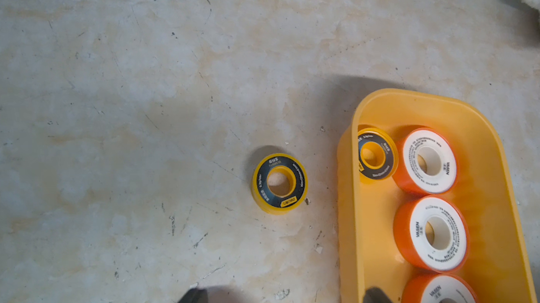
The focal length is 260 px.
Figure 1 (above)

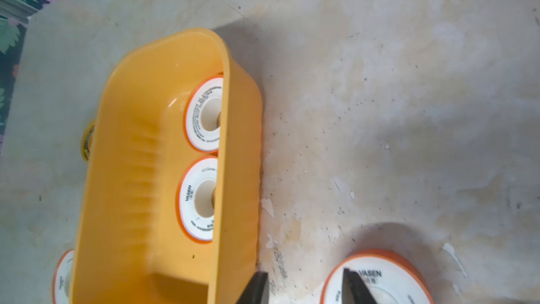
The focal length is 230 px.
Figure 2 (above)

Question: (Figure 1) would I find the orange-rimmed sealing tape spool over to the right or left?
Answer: Right.

